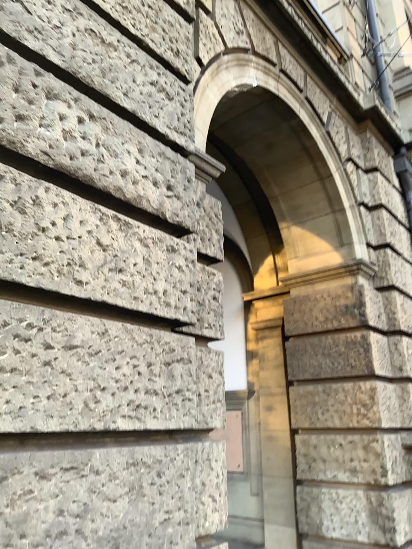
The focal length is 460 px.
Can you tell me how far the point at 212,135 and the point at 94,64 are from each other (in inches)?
112

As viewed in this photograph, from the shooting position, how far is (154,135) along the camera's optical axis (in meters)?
2.44

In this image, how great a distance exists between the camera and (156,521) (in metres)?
1.88

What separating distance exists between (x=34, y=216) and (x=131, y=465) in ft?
3.48

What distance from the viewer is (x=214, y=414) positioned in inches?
100.0

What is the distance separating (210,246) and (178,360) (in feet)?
2.84

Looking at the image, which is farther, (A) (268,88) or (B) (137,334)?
(A) (268,88)

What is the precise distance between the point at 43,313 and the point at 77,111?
929mm

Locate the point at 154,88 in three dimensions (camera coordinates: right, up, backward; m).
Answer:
(-0.28, 1.00, -2.53)

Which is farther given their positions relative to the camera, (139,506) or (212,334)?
(212,334)

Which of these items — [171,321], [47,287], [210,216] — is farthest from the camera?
[210,216]

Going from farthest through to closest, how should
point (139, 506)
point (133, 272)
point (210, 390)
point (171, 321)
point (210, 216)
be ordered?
point (210, 216) → point (210, 390) → point (171, 321) → point (133, 272) → point (139, 506)

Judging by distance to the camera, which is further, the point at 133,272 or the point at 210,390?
the point at 210,390

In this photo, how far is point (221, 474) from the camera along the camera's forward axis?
8.34ft

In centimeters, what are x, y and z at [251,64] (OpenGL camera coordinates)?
(40, 177, -395)

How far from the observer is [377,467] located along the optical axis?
4.45 m

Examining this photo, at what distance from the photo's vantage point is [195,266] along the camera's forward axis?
2529 mm

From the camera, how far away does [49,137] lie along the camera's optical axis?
187 centimetres

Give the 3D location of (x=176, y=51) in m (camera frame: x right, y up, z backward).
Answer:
(-0.18, 1.34, -2.81)

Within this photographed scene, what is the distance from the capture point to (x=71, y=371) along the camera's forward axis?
1.73 m

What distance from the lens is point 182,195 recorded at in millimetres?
2512

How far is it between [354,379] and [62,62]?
4.01 meters

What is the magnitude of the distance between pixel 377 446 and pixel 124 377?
349cm
